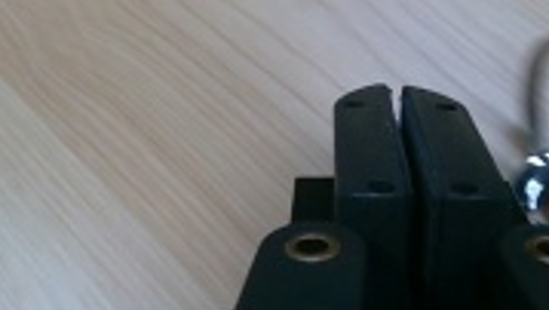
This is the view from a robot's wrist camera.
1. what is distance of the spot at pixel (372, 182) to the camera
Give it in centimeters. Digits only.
7.9
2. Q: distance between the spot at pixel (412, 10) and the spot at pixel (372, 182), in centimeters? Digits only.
5.8
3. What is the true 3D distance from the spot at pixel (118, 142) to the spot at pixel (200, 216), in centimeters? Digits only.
2.2
